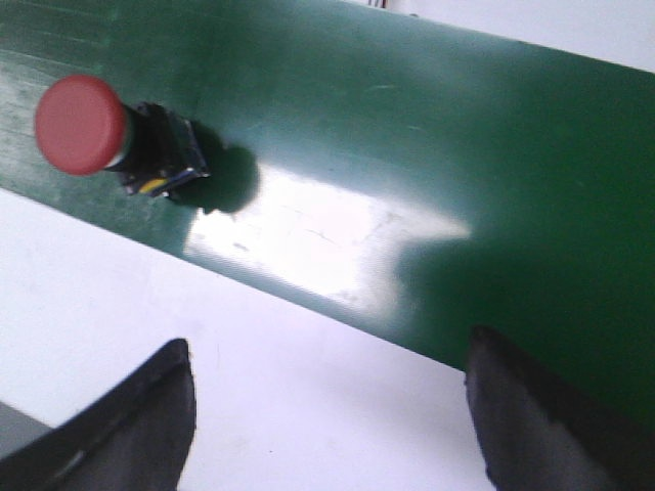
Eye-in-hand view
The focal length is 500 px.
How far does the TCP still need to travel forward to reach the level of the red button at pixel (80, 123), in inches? approx. 3.0 inches
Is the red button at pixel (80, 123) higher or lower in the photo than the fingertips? higher
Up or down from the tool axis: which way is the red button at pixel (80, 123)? up
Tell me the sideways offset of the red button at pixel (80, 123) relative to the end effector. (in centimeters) 8.6 centimeters left
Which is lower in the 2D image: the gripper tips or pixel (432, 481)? pixel (432, 481)
